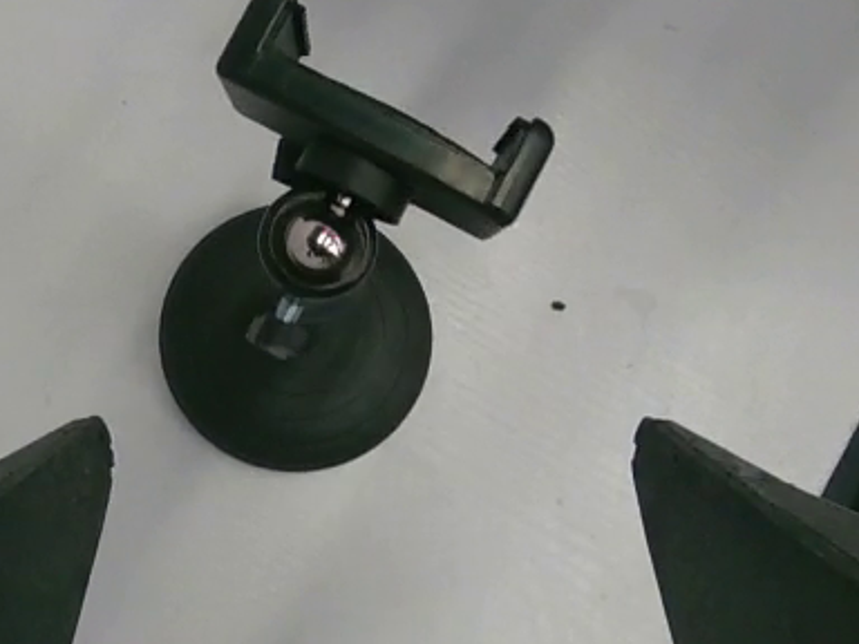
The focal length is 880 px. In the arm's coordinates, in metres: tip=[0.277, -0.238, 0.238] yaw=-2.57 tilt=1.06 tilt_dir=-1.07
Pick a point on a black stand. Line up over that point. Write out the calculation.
Black stand: pixel (294, 311)
Where the gripper would land: (312, 467)
Gap right in the picture ≈ -0.012 m
Gap up in the picture ≈ 0.033 m
Picture right, in the arm's axes = (cos(yaw), sin(yaw)) = (cos(-2.57), sin(-2.57)) = (-0.841, -0.541)
Picture up, in the arm's axes = (-sin(yaw), cos(yaw)) = (0.541, -0.841)
Move = gap right × picture right + gap up × picture up = -0.012 × (-0.841, -0.541) + 0.033 × (0.541, -0.841) = (0.028, -0.021) m
New position = tip + move = (0.277, -0.238) + (0.028, -0.021) = (0.305, -0.259) m
Length of the move = √(0.028² + (-0.021)²) = 0.035 m
Lined up already (within 0.02 m)? 0.035 ≥ 0.02, so no
